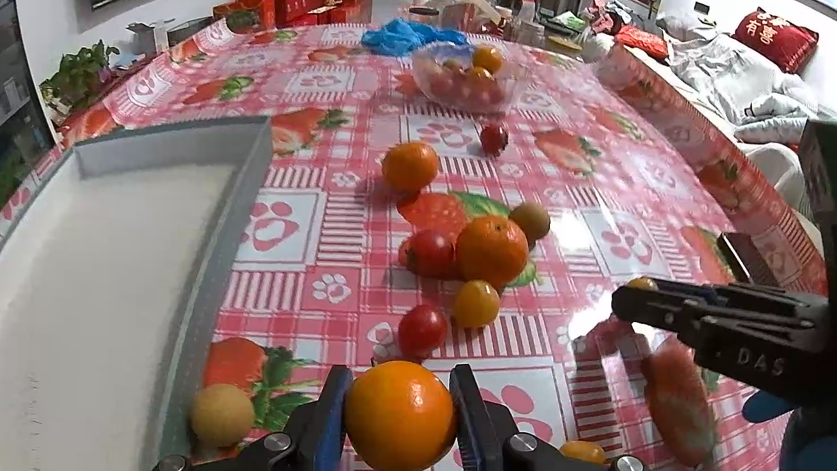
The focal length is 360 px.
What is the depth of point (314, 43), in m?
0.47
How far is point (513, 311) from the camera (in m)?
0.18
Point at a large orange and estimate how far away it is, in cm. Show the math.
Position in the image: (412, 164)
Edge pixels: (382, 169), (437, 164)
Span in pixels = √((437 - 382)² + (169 - 164)²) = 55 px
Physical span ≈ 3.6 cm
Distance from the camera = focal length × physical span / span in pixels = 360 × 3.6 / 55 = 23.6 cm
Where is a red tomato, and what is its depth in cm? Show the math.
Position in the image: (421, 329)
Edge pixels: (401, 349), (441, 313)
Span in pixels = √((441 - 401)² + (349 - 313)²) = 54 px
Physical span ≈ 2.4 cm
Distance from the camera = focal length × physical span / span in pixels = 360 × 2.4 / 54 = 16.0 cm
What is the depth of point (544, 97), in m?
0.39
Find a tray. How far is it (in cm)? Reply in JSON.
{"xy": [171, 219], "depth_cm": 20.4}
